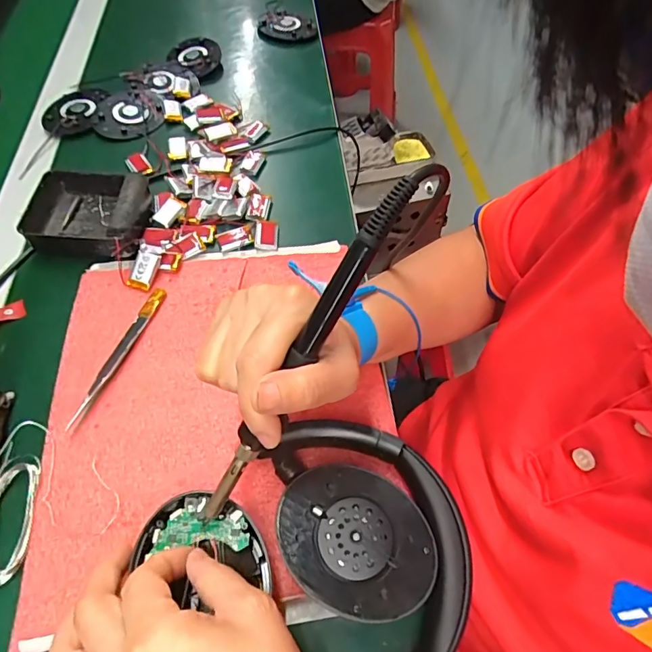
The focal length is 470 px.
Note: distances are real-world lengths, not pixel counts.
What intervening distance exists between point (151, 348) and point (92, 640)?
19.5 centimetres

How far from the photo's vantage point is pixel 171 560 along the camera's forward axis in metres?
0.245

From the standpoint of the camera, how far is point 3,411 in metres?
0.329

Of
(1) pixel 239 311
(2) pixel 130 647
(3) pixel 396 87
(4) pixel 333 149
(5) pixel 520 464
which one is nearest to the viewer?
(2) pixel 130 647

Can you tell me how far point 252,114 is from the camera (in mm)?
544

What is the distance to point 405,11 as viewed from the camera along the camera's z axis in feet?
4.521

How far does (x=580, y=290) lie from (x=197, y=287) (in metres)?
0.279

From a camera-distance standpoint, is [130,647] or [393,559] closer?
[130,647]

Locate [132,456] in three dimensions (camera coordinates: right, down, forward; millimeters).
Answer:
(-128, 86, 311)

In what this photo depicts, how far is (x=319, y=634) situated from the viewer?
0.870ft

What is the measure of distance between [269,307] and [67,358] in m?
0.202

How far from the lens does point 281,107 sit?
1.818 feet

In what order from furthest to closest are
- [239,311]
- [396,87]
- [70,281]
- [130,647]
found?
[396,87], [70,281], [239,311], [130,647]

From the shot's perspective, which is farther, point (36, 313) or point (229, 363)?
point (36, 313)

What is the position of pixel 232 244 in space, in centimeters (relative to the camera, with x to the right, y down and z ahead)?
(-8.3, -7.3, 42.1)

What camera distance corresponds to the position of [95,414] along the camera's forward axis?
326mm

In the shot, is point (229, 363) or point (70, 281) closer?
point (229, 363)

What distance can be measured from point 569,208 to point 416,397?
1.018 ft

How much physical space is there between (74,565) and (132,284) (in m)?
0.205

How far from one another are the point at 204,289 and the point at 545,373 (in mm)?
261

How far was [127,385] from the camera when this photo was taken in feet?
1.111

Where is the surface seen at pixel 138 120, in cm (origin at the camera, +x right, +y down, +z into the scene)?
(-20.9, -23.0, 52.9)

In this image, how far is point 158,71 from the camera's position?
0.577 m
